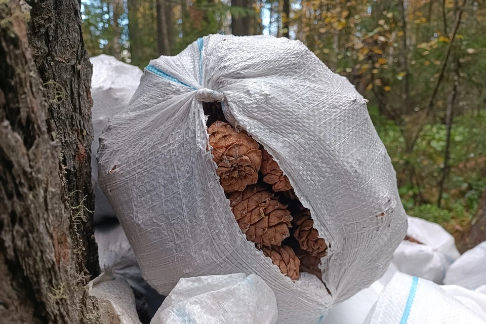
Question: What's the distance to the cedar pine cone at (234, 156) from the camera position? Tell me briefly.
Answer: 22.5 inches or so.

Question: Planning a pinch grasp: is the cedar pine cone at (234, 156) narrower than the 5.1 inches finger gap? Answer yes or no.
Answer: yes

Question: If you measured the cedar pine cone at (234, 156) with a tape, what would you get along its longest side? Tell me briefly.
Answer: around 3.2 inches

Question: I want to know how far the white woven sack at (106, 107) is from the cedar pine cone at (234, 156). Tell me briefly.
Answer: My estimate is 12.7 inches.

